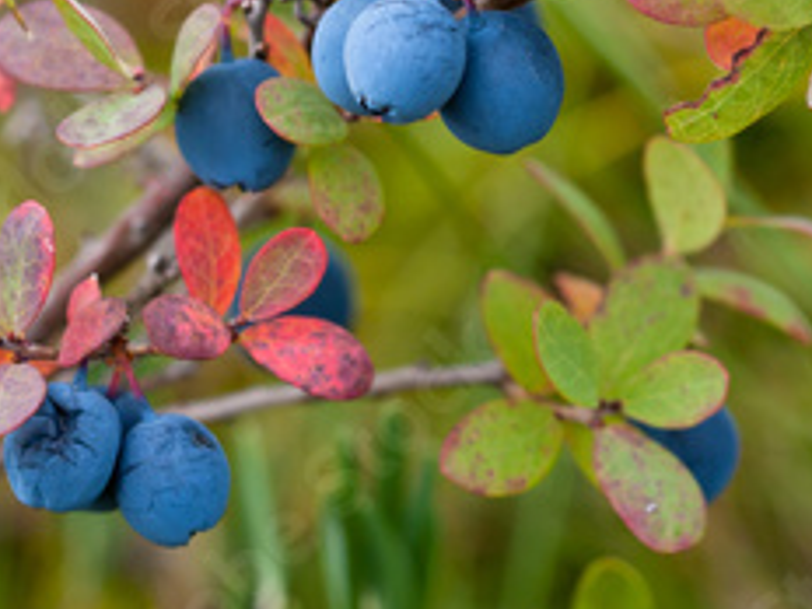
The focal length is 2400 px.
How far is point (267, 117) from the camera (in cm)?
17.7
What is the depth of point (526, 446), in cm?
19.7
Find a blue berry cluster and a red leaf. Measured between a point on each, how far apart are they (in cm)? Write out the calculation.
Blue berry cluster: at (120, 463), depth ≈ 17.7 cm
Red leaf: at (26, 264), depth ≈ 17.8 cm
Difference across the image ≈ 1.6 cm
Depth difference = 17.8 − 17.7 = 0.1 cm
Total distance = √(difference across the image² + depth difference²) = √(1.6² + 0.1²) = 1.6 cm
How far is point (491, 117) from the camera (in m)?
0.17
